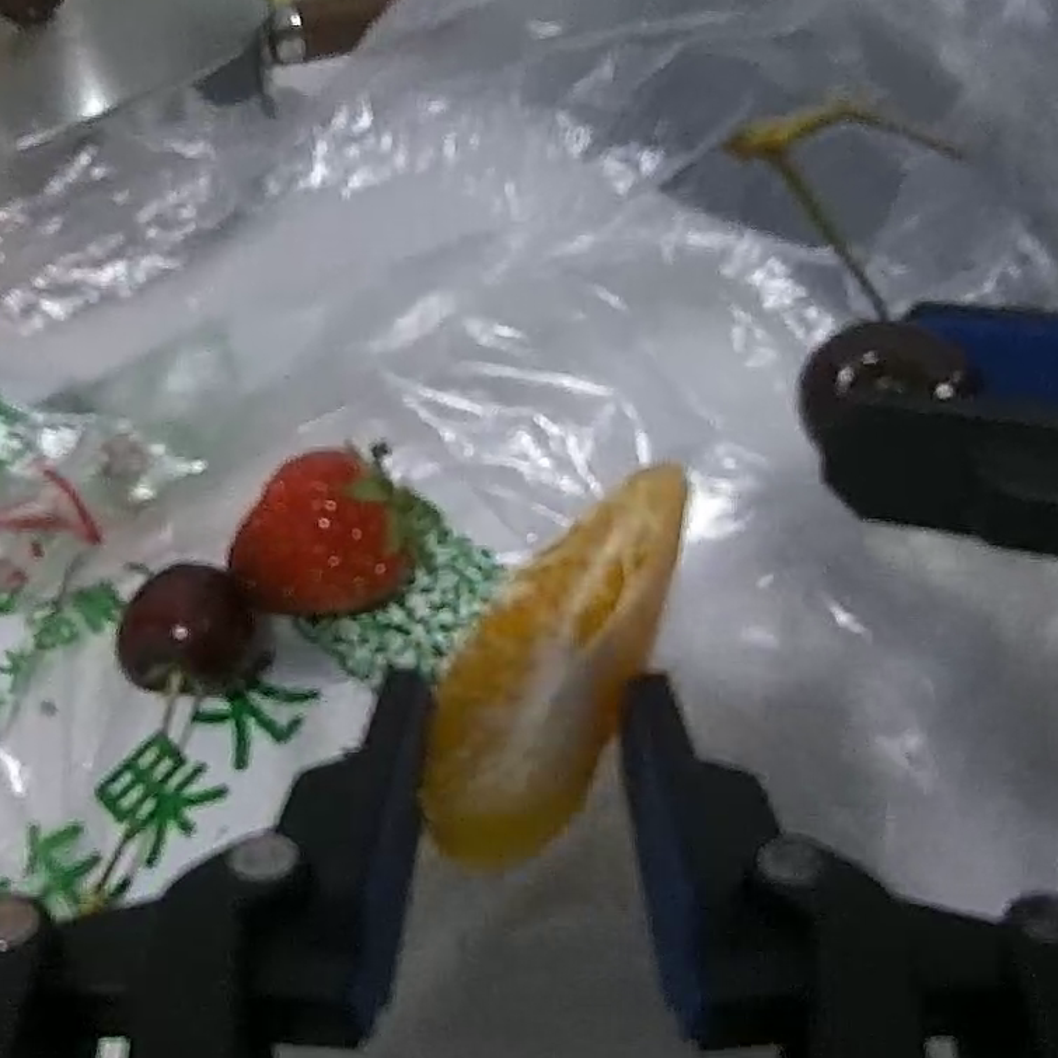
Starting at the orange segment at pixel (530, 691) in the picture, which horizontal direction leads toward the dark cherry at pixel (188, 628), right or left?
left

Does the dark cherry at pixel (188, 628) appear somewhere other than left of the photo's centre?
no

